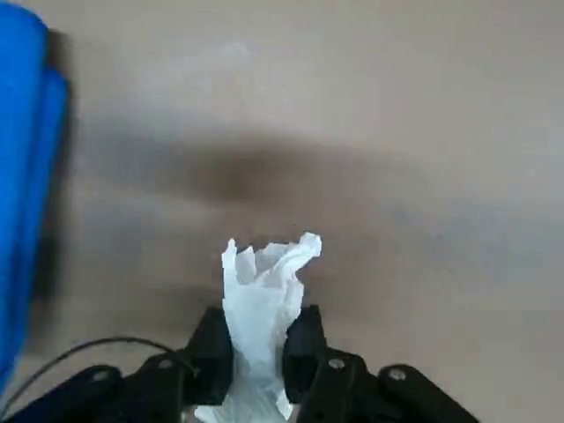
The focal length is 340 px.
Input: Which sits in front relative to the camera, point <213, 127> or point <422, 289>?
Output: point <213, 127>
Input: Please determine how far apart point <461, 250> and point <213, 127> are.
Output: about 0.168 m
Input: Distance of point <104, 55> from the lens?
Output: about 0.170 m
Input: Is point <308, 41> out past 0.4 m from the camera?
Output: no
